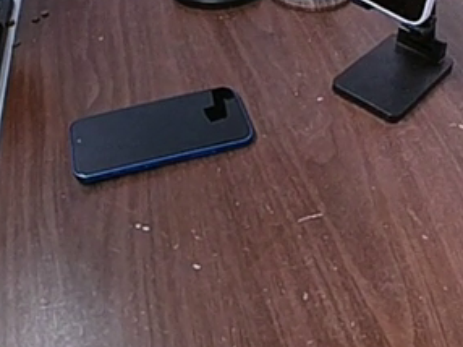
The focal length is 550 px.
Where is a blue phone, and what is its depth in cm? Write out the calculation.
Location: (143, 137)
Endpoints: (72, 154), (247, 112)
Size in the image = √((247 − 72)² + (154 − 112)²) = 180 px
Real size ≈ 14.9 cm
Distance = focal length × real size / size in the image = 550 × 14.9 / 180 = 45.5 cm
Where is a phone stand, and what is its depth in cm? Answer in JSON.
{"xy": [387, 83], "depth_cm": 45.1}
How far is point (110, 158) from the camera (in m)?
0.434
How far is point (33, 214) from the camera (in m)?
0.418
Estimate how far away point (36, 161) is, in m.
0.455
